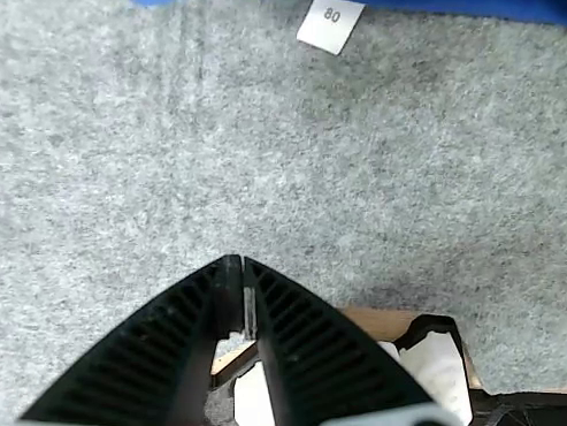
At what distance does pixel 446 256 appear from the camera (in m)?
0.208

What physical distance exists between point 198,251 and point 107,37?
8.3 centimetres

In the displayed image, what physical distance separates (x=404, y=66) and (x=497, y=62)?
0.029 m

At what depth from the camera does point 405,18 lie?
5.93 inches

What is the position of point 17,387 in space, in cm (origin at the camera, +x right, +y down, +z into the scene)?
(-11.5, 7.5, 22.7)

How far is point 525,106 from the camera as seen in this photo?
17.2 centimetres

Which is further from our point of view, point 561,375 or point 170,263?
point 561,375

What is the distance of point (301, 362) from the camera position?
0.306 feet

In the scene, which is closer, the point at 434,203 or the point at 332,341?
the point at 332,341

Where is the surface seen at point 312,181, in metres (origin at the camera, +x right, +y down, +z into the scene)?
(0.010, -0.011, 0.180)

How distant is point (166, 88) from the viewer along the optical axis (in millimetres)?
154

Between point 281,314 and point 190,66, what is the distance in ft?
0.267

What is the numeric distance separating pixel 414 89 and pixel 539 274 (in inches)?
4.15

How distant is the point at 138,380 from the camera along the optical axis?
0.288 ft

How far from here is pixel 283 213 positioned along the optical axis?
7.36 inches

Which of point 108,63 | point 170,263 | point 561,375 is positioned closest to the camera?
point 108,63

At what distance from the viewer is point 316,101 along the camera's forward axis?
163 millimetres

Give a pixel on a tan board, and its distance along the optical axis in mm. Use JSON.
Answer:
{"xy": [373, 320], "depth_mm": 232}
